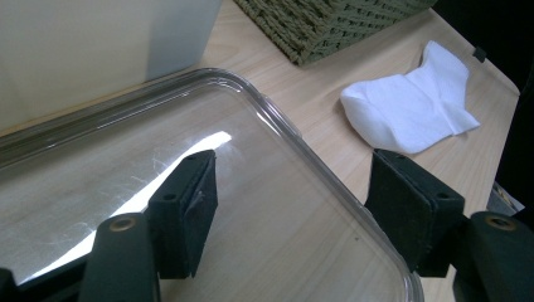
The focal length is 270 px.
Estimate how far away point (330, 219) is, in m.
0.169
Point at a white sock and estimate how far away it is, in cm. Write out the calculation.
Pixel: (408, 107)
Edge pixels: (397, 74), (435, 143)
Span in pixels = √((435 − 397)² + (143 − 74)²) = 79 px
Actual span ≈ 8.2 cm
Depth = focal length × actual span ÷ span in pixels = 270 × 8.2 ÷ 79 = 28.0 cm
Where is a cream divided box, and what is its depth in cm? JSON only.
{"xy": [95, 38], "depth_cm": 11.3}
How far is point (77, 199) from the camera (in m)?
0.121
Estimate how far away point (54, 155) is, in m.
0.126
